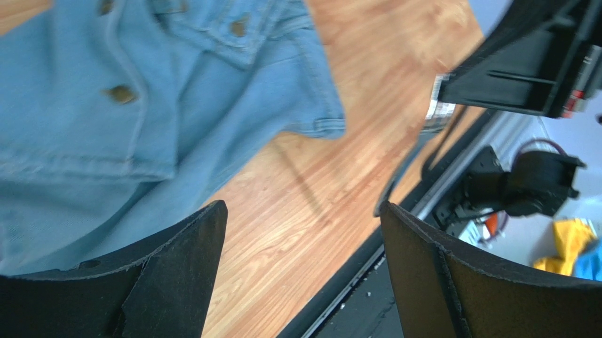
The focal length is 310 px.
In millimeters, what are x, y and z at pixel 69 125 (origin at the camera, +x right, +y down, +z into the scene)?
(-198, -39, 253)

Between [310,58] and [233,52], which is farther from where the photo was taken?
[310,58]

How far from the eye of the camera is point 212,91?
1.047 ft

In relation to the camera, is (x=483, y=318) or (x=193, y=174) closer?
(x=483, y=318)

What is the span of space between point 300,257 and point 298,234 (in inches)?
1.15

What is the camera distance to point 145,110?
270 millimetres

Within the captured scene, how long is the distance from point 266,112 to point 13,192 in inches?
8.84

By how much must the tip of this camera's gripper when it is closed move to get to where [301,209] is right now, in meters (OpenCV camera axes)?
(-0.004, 0.027, 0.229)

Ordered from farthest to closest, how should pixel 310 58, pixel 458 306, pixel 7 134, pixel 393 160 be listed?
pixel 393 160 → pixel 310 58 → pixel 7 134 → pixel 458 306

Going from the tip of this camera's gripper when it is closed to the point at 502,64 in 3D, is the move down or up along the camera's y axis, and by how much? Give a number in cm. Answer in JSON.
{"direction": "up", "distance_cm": 9.3}

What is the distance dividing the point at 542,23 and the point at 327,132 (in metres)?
0.212

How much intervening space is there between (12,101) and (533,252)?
0.821 m

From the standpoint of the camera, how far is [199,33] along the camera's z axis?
11.90 inches

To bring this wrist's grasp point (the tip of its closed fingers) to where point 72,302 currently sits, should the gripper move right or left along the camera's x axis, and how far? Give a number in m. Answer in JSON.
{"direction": "left", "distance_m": 0.039}

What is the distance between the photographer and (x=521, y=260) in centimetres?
59.4

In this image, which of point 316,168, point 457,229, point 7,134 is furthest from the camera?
point 457,229

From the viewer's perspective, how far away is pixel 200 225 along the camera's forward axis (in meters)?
0.111

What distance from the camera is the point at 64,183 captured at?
9.79 inches

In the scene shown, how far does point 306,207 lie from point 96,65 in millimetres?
258

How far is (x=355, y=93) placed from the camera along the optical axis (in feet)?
1.416

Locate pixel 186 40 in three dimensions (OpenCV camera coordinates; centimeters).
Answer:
(-11.8, -13.1, 30.1)

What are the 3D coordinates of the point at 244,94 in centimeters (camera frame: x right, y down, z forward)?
(-6.3, -8.0, 31.4)

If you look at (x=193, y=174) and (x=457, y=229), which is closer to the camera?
(x=193, y=174)

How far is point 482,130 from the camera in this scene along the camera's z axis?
22.55 inches

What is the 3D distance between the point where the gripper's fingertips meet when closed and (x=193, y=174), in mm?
171

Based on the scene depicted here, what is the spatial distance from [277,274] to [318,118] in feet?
0.614

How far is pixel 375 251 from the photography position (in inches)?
17.20
